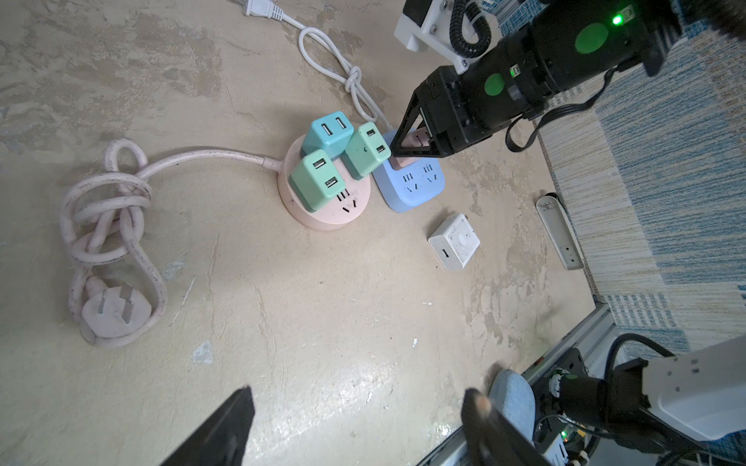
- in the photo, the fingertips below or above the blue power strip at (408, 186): Below
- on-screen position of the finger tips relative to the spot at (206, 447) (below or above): Above
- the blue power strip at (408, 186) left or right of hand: Right
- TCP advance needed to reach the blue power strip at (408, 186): 25.9 cm
